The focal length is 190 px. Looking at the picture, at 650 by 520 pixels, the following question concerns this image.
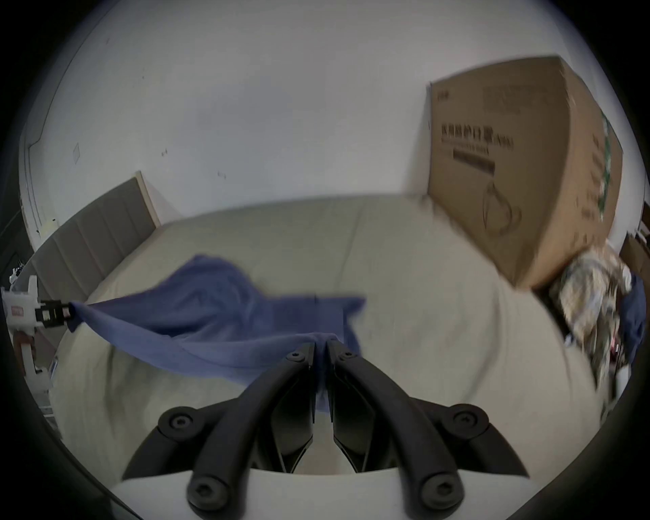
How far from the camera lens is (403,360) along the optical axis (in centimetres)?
21.7

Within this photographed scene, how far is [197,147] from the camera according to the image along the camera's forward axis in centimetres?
69.2

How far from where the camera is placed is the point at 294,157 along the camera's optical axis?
72.6 cm

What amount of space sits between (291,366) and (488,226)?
56.1cm

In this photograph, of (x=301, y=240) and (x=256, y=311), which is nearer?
(x=256, y=311)

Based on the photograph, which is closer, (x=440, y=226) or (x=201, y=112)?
(x=440, y=226)

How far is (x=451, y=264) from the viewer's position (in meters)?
0.35

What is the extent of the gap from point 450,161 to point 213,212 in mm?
1043

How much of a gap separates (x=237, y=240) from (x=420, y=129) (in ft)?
2.60

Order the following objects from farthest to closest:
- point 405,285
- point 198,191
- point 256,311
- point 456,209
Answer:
1. point 198,191
2. point 456,209
3. point 405,285
4. point 256,311

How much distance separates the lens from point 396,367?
211 mm

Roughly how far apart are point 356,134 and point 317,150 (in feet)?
0.57

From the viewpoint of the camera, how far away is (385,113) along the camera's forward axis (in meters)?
0.58

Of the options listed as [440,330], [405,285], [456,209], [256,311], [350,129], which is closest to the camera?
[440,330]

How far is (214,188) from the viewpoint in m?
0.83

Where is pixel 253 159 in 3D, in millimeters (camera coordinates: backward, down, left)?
(-737, -446, 314)

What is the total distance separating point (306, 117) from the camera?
0.62 meters

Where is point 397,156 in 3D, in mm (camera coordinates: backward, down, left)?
(-679, -428, -297)

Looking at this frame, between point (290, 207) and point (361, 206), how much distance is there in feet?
0.86

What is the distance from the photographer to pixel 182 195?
856 millimetres

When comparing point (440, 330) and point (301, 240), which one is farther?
point (301, 240)

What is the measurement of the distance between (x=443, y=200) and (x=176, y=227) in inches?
47.08

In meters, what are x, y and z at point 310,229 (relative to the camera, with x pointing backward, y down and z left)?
(-0.529, -0.087, 0.040)
